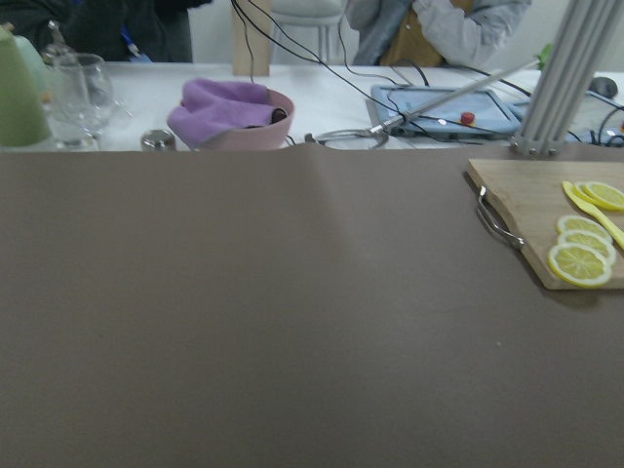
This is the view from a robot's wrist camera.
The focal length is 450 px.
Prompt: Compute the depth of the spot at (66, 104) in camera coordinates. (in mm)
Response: About 633 millimetres

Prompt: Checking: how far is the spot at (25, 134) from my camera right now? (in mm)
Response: About 625 millimetres

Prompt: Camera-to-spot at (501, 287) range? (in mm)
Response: About 450 millimetres

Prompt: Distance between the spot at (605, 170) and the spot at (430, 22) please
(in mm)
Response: About 765 millimetres

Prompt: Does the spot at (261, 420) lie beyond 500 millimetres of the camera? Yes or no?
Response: No

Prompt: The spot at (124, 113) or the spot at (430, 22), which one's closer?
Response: The spot at (124, 113)

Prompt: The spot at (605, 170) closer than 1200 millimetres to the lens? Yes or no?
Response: Yes

